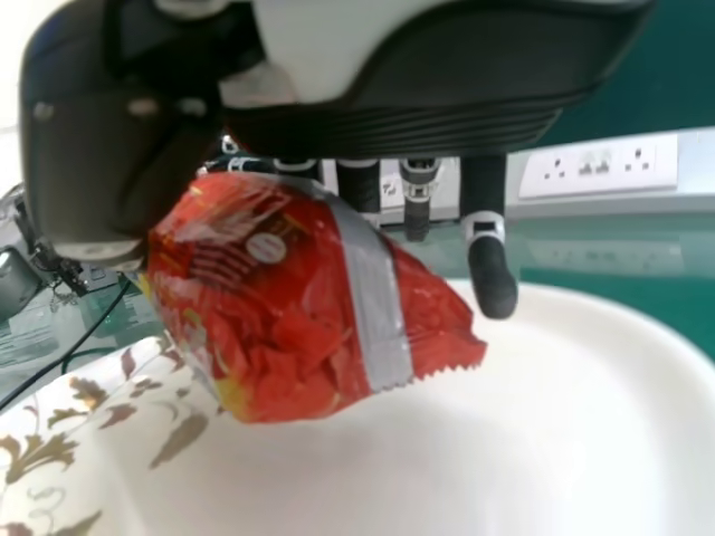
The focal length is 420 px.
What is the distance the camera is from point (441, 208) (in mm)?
678

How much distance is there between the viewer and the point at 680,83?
16.86 inches

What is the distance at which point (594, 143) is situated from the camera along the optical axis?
1.747ft

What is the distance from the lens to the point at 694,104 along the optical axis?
0.424m

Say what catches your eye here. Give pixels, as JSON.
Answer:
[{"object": "white plate", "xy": [536, 448]}, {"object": "packet", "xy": [292, 303]}]

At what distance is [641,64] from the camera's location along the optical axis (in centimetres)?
45.8

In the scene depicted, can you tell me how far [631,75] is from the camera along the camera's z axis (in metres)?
0.474

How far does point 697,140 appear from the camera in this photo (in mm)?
420

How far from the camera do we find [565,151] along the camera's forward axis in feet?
1.842
